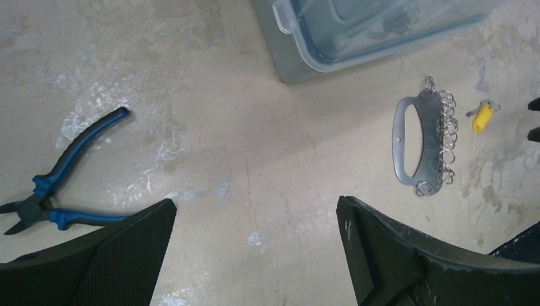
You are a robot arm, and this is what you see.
**Question:** Tell me which of the surface at (383, 185) and the surface at (177, 237) sits nearer to the lens.
A) the surface at (383, 185) B) the surface at (177, 237)
**Answer:** B)

**Question:** Tell me which of the surface at (186, 113) and the surface at (397, 196) sits nearer to the lens.
A) the surface at (186, 113) B) the surface at (397, 196)
**Answer:** A)

**Question:** Tell me which of the surface at (465, 233) and the surface at (82, 238) sits nearer to the lens.
A) the surface at (465, 233) B) the surface at (82, 238)
**Answer:** B)

**Question:** Say the depth of the surface at (273, 229).
A) 61.3 centimeters B) 114.7 centimeters C) 32.7 centimeters
**Answer:** C)

**Question:** How far off is the surface at (177, 237) from the surface at (465, 233)?
A) 73.1 centimeters B) 41.1 centimeters
**Answer:** B)

